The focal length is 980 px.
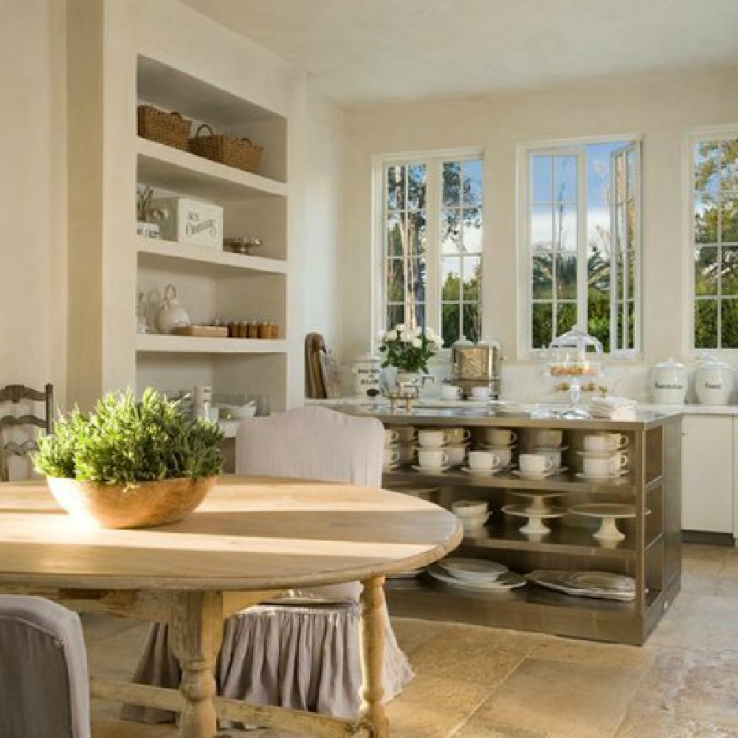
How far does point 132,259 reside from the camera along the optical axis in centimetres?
447

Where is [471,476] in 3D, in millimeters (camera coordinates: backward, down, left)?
(-3879, 424, -404)

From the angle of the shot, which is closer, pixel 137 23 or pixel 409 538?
pixel 409 538

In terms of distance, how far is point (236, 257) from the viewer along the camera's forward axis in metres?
5.25

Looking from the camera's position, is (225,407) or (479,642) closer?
(479,642)

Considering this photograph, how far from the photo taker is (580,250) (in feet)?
21.5

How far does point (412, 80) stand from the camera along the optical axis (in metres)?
6.34

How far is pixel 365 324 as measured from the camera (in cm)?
701

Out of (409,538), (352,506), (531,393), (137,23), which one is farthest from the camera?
(531,393)

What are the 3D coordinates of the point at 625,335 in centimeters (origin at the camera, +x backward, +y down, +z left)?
(-639, -22, -167)

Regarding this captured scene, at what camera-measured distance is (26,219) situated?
13.6 feet

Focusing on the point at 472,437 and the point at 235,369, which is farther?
the point at 235,369

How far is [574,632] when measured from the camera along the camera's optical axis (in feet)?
12.0

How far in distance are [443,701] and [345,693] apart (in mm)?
389

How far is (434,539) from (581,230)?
5.06m

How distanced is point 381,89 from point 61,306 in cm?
308

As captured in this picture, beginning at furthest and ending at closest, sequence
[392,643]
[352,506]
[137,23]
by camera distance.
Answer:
[137,23], [392,643], [352,506]

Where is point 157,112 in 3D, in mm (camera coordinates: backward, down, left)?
(-4711, -1231, 1015)

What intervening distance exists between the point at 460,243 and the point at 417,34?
69.3 inches

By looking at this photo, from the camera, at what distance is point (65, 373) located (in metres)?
4.35

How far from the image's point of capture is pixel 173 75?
4.92 metres

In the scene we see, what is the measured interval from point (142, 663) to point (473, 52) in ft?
13.6

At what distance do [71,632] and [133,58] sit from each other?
3988 mm
